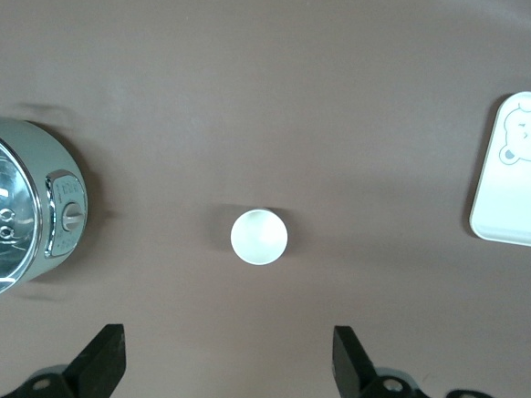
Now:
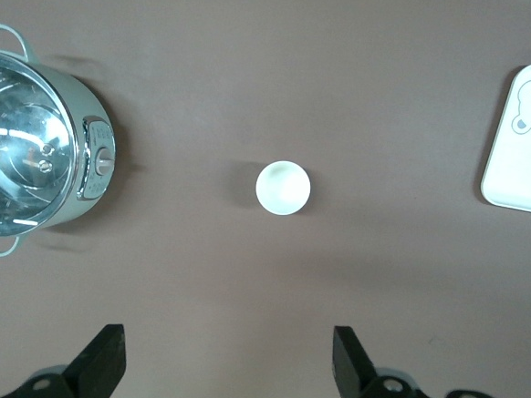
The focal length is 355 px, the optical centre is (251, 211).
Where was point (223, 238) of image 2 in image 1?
[204, 282]
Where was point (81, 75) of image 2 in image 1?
[48, 122]
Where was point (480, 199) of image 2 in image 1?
[469, 232]
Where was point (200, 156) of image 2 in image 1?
[175, 200]
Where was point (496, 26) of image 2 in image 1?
[478, 54]
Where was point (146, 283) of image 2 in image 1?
[128, 330]
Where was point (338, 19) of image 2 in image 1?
[311, 53]
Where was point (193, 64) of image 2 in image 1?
[163, 106]
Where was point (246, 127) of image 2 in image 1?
[221, 168]
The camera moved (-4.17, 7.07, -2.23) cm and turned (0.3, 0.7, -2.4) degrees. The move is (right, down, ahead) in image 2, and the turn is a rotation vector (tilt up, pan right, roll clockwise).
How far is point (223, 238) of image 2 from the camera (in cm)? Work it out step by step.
Same point in image 1: (204, 282)
Lens distortion: small
Without the rotation = (204, 282) rotated by (-0.3, -0.7, 2.4) degrees = (197, 282)
Disparity in y = 282 − 238 = 44 px
Pixels from centre = 282 − 211 = 71 px
Depth = (focal length × move down − pixels from centre × move ahead) ÷ disparity = (355 × 7.07 − 71 × (-2.23)) ÷ 44 = (2509.85 − (-158.33)) ÷ 44 = 2668.18 ÷ 44 = 60.6 cm
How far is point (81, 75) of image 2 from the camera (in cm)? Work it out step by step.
Same point in image 1: (48, 122)
Lens distortion: small
Without the rotation = (48, 122) rotated by (-0.3, -0.7, 2.4) degrees = (46, 115)
Disparity in y = 115 − 75 = 40 px
Pixels from centre = 115 − 211 = -96 px
Depth = (focal length × move down − pixels from centre × move ahead) ÷ disparity = (355 × 7.07 − (-96) × (-2.23)) ÷ 40 = (2509.85 − 214.08) ÷ 40 = 2295.77 ÷ 40 = 57.4 cm
